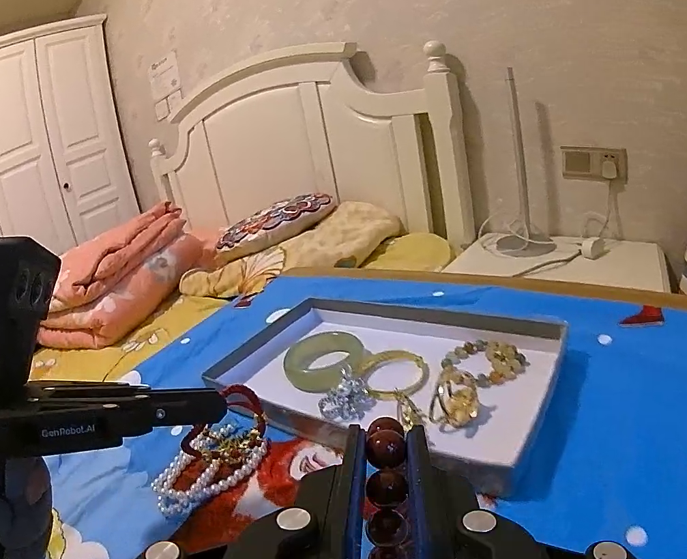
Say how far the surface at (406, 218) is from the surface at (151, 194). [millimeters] 1625 millimeters
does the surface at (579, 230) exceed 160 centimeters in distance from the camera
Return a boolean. False
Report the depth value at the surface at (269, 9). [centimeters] 129.3 centimeters
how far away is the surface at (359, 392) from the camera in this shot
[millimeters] 330 millimeters
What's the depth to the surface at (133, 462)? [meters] 0.321 meters
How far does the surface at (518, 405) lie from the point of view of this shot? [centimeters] 28.5 centimeters
